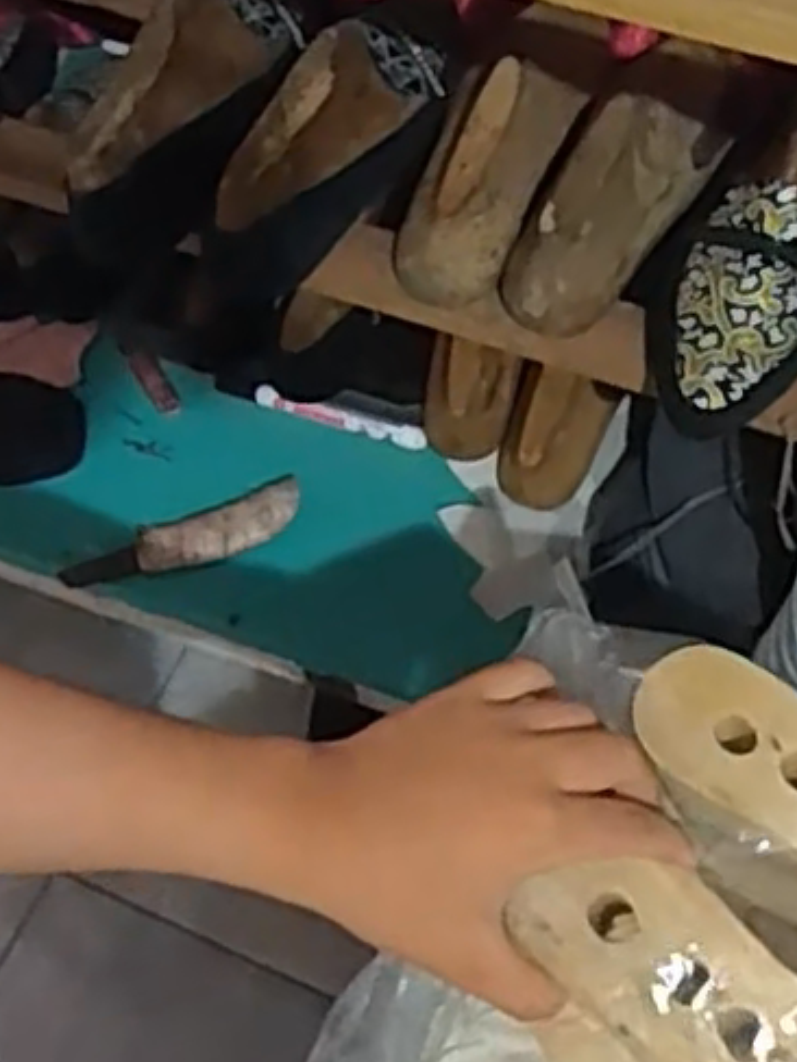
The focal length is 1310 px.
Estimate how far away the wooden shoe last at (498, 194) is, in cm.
68.4
